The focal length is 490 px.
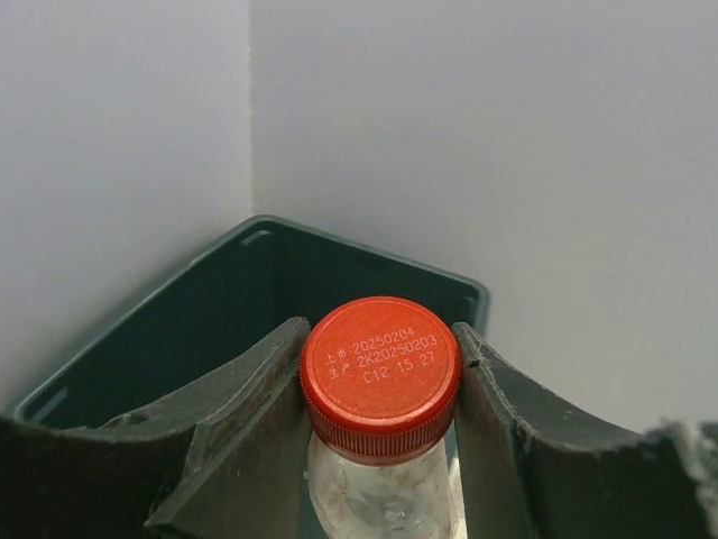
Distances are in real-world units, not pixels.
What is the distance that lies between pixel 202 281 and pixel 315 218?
0.17 m

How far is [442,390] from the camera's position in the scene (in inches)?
4.22

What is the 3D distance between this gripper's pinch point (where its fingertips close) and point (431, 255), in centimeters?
40.5

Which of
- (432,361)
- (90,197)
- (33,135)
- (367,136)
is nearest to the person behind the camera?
(432,361)

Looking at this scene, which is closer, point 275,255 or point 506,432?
point 506,432

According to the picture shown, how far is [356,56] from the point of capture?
0.46 meters

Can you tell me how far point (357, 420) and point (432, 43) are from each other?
0.40 meters

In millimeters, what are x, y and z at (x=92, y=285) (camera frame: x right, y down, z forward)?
(-211, 13, 403)

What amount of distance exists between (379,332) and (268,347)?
0.088ft

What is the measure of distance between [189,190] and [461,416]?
43.2 centimetres

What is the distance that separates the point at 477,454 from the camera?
89mm

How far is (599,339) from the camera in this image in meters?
0.52

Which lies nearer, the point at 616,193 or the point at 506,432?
the point at 506,432

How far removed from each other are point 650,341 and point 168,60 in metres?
0.54

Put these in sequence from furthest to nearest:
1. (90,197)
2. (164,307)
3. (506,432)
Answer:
(164,307) → (90,197) → (506,432)

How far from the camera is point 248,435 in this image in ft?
0.27

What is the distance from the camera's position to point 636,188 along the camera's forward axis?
0.42m

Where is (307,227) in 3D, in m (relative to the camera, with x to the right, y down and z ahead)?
(-0.054, -0.045, 0.533)

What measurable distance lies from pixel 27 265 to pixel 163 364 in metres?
0.13

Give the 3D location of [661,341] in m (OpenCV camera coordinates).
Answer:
(0.327, 0.078, 0.495)

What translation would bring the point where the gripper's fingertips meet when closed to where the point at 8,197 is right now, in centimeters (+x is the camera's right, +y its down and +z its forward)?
(-22.3, -6.3, 16.8)

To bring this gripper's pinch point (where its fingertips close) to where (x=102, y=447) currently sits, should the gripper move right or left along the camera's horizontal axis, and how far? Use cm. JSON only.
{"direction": "left", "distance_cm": 3.0}

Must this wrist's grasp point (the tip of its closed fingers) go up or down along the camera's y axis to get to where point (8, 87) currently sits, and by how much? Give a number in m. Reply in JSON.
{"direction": "up", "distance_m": 0.124}

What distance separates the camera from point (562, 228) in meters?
0.47

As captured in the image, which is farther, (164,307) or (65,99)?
(164,307)

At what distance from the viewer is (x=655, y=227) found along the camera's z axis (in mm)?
436

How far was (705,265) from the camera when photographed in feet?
1.44
